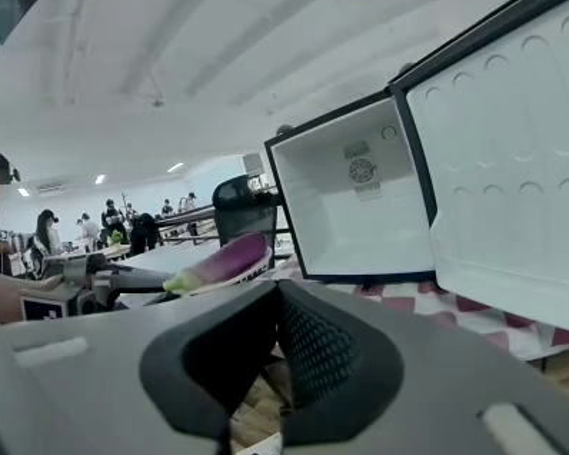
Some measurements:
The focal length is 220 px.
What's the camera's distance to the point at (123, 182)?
447 cm

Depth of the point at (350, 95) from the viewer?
443 cm

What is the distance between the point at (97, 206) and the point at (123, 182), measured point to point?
85 cm

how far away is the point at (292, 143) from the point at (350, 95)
505 cm

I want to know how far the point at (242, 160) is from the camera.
562 cm

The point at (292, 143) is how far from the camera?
61 cm

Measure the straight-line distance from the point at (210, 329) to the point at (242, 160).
595 cm

